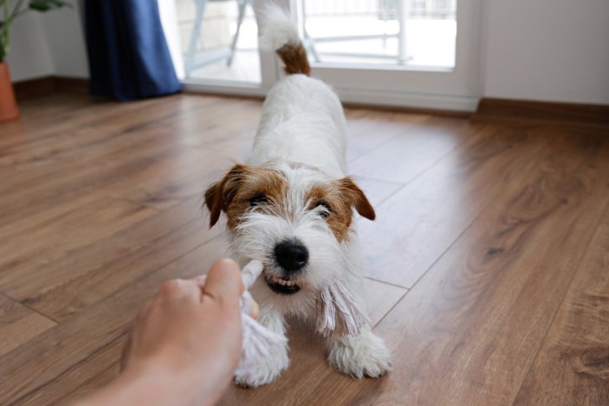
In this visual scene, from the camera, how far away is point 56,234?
1.85 meters

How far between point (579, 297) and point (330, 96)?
101 cm

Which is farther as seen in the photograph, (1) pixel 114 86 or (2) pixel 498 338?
(1) pixel 114 86

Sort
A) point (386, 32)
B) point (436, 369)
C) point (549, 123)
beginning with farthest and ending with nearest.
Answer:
1. point (386, 32)
2. point (549, 123)
3. point (436, 369)

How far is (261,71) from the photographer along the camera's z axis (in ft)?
11.6

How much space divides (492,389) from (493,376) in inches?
1.6

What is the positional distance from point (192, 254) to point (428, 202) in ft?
2.74

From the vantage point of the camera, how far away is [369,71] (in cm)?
312

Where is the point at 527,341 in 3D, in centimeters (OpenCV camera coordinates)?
(48, 30, 117)

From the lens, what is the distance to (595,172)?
2.03 metres

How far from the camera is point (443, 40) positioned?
10.4 feet

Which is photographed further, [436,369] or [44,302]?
[44,302]

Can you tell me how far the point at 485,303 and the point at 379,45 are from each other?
96.0 inches

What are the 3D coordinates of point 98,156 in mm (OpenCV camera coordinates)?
(-1020, -229, 2688)

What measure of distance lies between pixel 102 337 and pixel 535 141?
1988 mm

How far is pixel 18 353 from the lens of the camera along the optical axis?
1.24 m

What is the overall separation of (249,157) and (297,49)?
0.77 metres

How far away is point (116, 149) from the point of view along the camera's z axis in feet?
9.16

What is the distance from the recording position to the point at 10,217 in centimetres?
202

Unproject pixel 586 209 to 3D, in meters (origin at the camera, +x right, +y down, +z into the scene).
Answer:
(0.91, 0.02, 1.75)

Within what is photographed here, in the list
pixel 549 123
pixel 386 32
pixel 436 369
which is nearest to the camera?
pixel 436 369

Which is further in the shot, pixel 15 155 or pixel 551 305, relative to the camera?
pixel 15 155

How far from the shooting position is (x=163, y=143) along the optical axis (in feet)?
9.28
